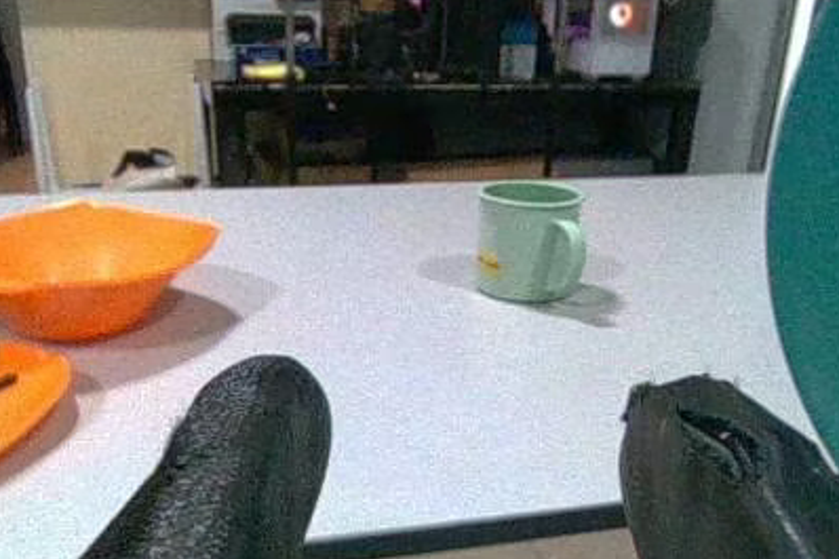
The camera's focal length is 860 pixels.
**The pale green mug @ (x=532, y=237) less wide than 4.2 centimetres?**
No.

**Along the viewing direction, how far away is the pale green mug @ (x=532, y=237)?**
0.637 metres.

